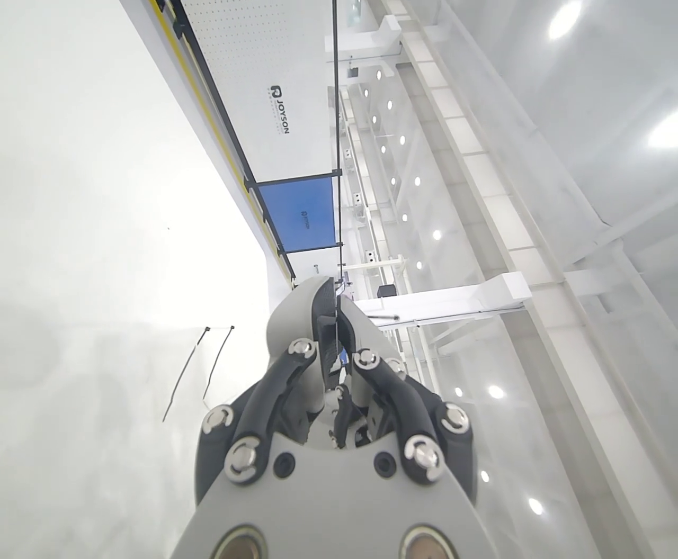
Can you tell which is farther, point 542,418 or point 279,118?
point 542,418

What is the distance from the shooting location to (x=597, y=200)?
2101 millimetres

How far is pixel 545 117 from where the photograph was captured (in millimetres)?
2438

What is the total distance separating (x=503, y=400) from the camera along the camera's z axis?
3225 mm

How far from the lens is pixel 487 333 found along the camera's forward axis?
345.5cm

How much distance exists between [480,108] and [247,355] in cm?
444.3

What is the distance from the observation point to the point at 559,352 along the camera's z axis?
2.28 metres

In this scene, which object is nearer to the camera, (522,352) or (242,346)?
(242,346)

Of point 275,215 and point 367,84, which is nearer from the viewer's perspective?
point 275,215

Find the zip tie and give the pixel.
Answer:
[185, 370]

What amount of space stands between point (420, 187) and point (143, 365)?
5.23 meters

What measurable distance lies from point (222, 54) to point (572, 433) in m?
4.44

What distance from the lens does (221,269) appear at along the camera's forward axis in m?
0.44

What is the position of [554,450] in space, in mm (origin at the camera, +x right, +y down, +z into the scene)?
(2477, 1743, 2577)

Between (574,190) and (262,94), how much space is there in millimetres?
2975

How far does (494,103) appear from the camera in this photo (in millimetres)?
3030

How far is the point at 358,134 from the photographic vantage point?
5913 millimetres

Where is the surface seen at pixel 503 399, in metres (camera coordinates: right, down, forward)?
(2.302, 1.418, 3.224)
